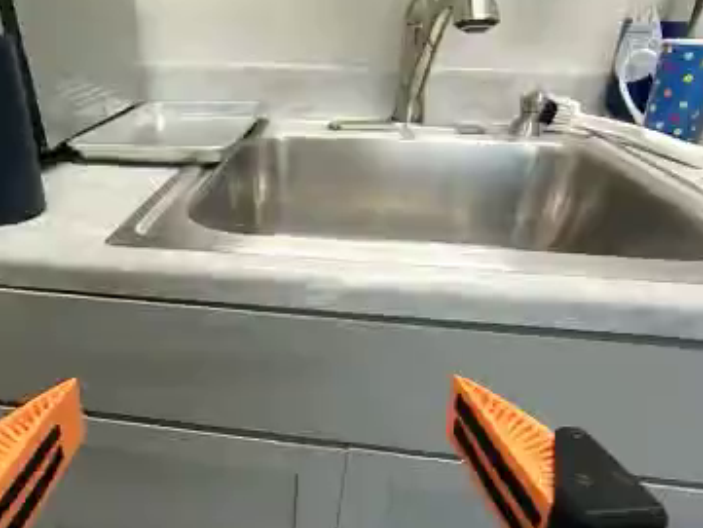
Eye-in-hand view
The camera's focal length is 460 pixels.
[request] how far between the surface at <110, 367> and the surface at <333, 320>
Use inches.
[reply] 9.0 in
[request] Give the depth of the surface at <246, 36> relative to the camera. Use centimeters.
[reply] 85.1 cm
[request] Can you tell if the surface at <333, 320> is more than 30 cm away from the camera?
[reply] yes
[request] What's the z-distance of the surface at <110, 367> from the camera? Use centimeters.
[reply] 41.6 cm
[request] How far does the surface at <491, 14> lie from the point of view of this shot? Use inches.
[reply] 22.8 in
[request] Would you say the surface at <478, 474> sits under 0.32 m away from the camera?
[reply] yes
